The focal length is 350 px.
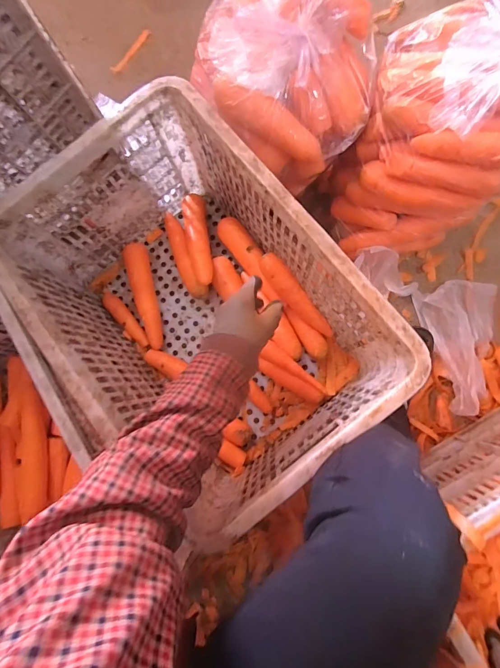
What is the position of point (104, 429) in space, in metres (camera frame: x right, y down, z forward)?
(-0.174, 0.113, 0.415)

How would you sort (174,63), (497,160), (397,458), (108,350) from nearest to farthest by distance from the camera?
(397,458), (497,160), (108,350), (174,63)

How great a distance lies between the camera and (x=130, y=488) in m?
0.28

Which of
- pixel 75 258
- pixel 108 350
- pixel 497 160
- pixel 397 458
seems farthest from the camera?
pixel 75 258

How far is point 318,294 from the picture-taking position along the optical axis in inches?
22.17

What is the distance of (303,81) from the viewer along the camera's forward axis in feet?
1.46

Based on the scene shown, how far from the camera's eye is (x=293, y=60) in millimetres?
442

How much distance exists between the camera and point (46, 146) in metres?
0.58

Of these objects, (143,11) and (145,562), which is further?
(143,11)

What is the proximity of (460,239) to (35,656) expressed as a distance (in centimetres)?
81.5

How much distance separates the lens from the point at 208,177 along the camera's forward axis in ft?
2.08

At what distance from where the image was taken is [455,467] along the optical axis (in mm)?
544

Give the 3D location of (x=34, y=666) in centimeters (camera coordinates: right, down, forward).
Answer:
(-10.8, 16.7, 17.5)

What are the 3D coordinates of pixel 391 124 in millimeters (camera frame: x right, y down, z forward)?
(187, -276, 461)

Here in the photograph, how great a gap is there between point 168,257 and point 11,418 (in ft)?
1.35

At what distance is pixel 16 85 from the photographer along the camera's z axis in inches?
19.20

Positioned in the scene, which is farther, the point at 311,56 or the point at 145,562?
the point at 311,56

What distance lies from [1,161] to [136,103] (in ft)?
0.78

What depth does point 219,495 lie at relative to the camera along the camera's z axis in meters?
0.52

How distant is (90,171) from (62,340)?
410 mm

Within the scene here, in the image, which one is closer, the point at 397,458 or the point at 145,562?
the point at 145,562

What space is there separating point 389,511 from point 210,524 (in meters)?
0.24

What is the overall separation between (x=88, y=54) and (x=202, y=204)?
0.47 meters
